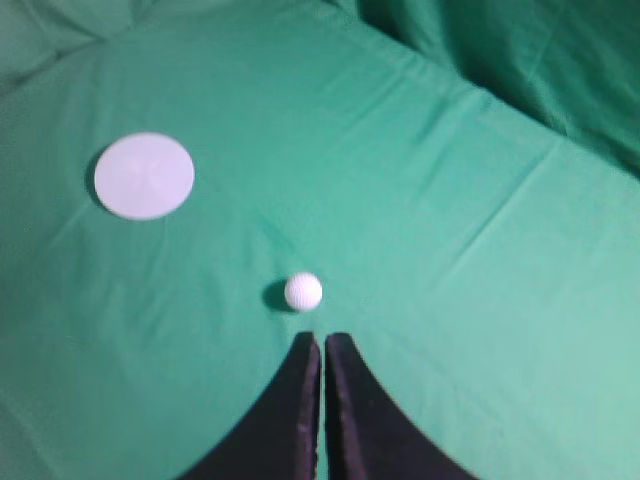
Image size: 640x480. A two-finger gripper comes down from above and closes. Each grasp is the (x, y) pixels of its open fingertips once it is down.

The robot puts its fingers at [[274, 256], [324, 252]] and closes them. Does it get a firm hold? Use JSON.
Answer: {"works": false, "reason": "misses"}

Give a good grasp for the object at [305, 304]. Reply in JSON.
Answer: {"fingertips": [[277, 301], [329, 295]]}

